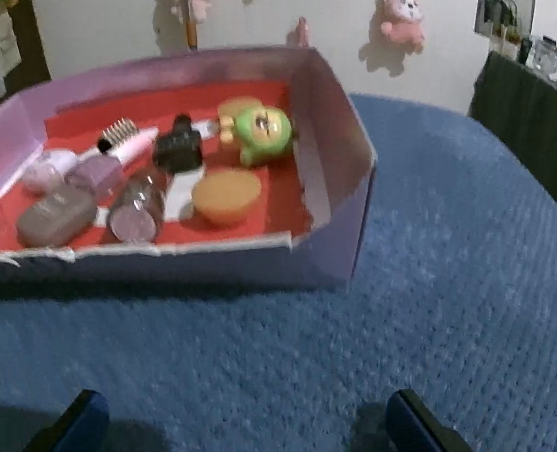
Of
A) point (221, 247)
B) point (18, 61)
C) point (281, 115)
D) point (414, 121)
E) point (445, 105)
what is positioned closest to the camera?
point (221, 247)

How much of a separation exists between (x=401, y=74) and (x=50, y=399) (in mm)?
1443

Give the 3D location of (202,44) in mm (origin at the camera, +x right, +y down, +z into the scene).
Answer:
(-266, -712, 1141)

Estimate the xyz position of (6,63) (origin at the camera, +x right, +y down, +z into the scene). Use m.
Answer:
(-0.942, -0.676, 0.833)

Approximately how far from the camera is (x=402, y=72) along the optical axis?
1209 millimetres

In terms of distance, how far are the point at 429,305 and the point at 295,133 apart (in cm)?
17.2

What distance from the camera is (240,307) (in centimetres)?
14.4

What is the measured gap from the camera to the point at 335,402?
11.1 cm

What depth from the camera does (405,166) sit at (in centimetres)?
24.7

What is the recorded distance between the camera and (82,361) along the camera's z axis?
0.392ft

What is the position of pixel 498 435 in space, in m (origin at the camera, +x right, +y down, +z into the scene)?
(0.094, 0.077, 0.096)

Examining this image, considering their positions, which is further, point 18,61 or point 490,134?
point 18,61

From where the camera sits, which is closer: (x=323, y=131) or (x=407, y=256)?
(x=407, y=256)

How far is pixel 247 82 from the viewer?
292 millimetres

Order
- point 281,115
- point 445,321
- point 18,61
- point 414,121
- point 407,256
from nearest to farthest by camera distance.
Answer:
1. point 445,321
2. point 407,256
3. point 281,115
4. point 414,121
5. point 18,61

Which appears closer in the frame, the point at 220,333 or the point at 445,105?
the point at 220,333

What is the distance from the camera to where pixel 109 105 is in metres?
0.287

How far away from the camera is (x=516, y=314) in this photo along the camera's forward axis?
14.3 cm

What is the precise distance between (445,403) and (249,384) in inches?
3.15

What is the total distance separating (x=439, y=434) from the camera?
2.78 inches

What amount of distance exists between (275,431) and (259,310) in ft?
0.180

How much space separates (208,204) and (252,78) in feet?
0.575

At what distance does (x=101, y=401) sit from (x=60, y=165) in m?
0.200
